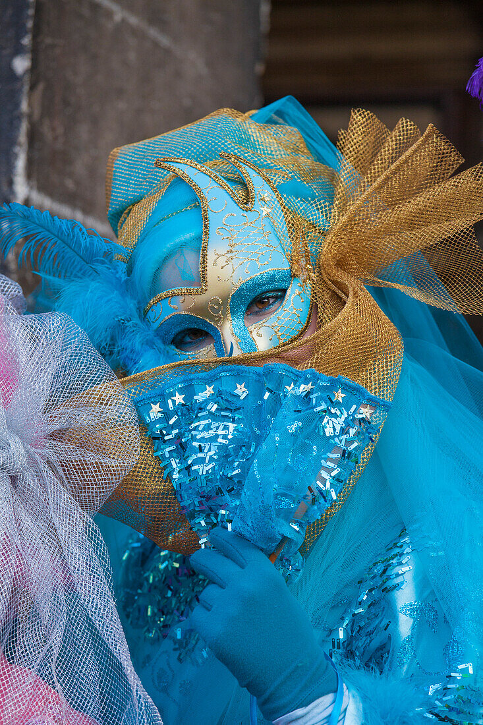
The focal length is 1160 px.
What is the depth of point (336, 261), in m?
0.892
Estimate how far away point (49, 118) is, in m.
1.134
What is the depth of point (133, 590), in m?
0.951
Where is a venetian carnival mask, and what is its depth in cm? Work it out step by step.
Position in the image: (223, 267)
Edges: (222, 154), (235, 354)
Span in the image = √((235 - 222)² + (354 - 154)²) = 200 px
Real span ≈ 15.5 cm
Distance from the camera = focal length × real span / span in the image = 1160 × 15.5 / 200 = 89.9 cm
